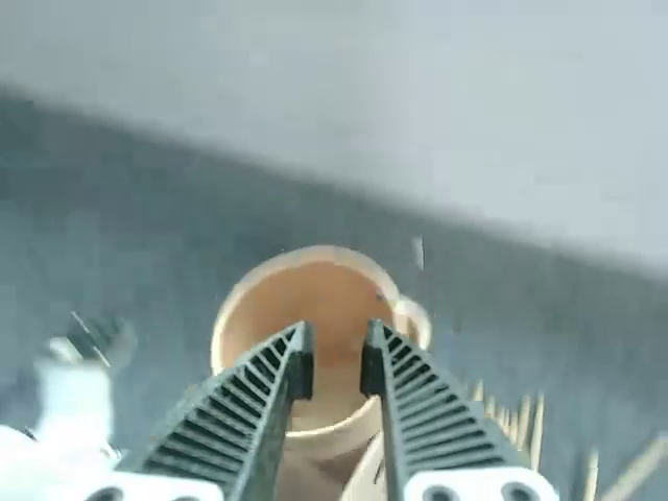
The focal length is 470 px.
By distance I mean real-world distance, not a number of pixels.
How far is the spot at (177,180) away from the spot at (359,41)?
That's roughly 28.4 centimetres.
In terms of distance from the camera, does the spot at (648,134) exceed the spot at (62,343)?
nope
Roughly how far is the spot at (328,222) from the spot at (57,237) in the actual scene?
About 28.4 centimetres apart.
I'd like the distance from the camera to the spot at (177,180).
Approximately 52.6 centimetres.
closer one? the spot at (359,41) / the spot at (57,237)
It's the spot at (359,41).
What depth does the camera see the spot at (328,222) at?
Roughly 46.5 centimetres from the viewpoint.
